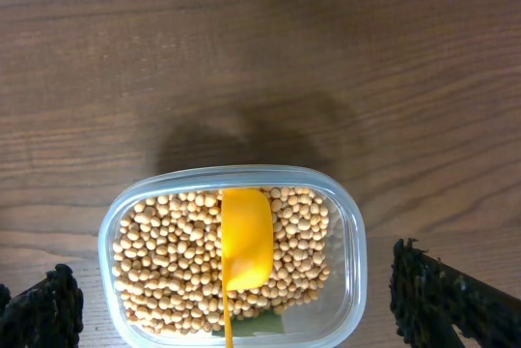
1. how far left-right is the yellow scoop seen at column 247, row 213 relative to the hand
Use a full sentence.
The lateral shift required before the jaws line up with the yellow scoop seen at column 247, row 213 is 0.014 meters to the right.
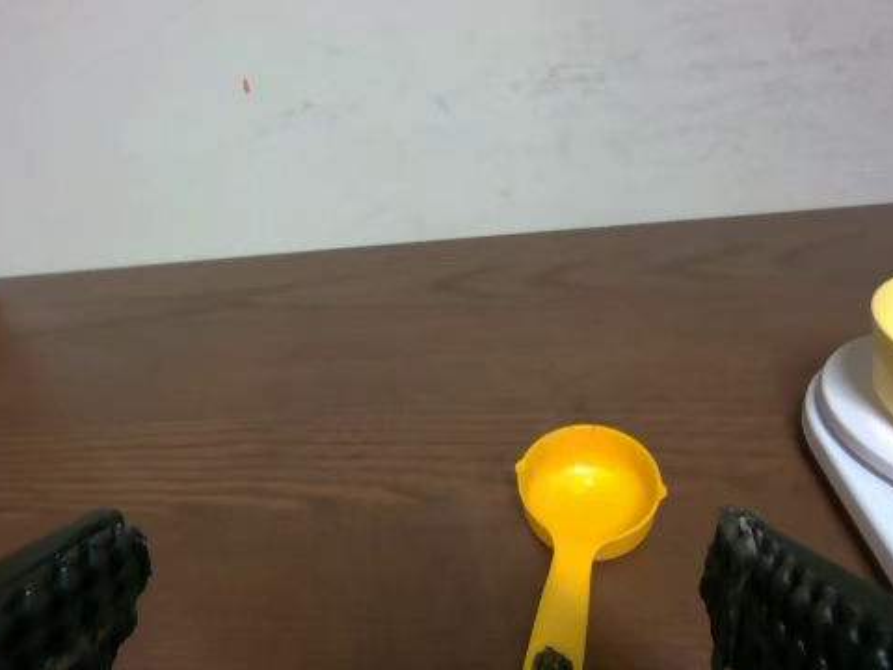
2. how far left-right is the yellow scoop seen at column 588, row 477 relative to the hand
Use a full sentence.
The lateral shift required before the jaws line up with the yellow scoop seen at column 588, row 477 is 0.078 meters to the right.
